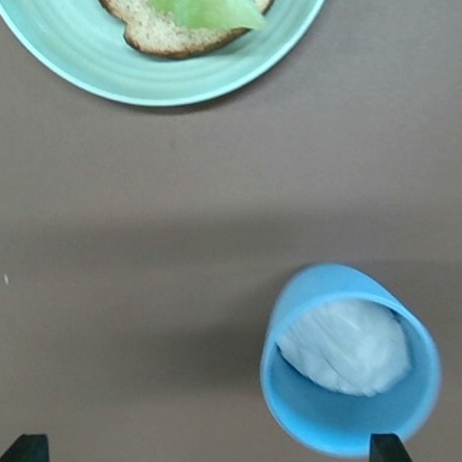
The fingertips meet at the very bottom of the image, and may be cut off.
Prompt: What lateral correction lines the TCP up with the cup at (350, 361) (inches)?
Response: 2.6 inches right.

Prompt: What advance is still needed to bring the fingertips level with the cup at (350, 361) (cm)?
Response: 12.2 centimeters.

